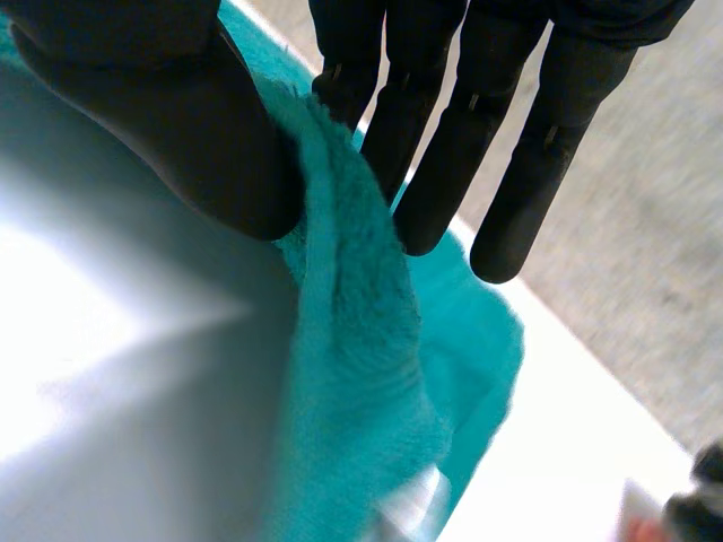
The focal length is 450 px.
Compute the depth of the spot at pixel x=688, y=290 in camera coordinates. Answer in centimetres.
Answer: Looks like 47.2 centimetres.
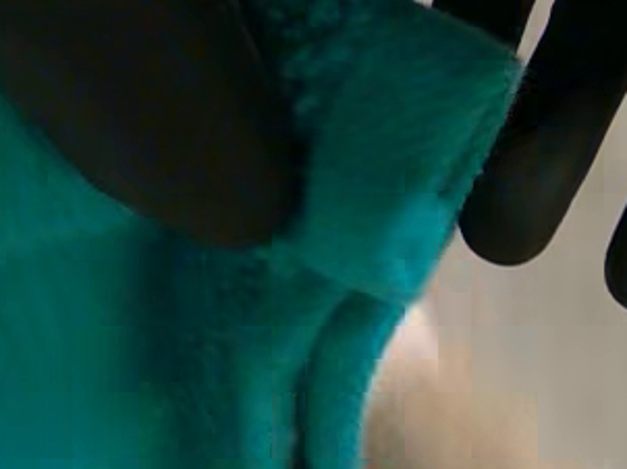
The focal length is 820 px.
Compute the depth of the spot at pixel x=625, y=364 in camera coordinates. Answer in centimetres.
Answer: Looks like 60.6 centimetres.
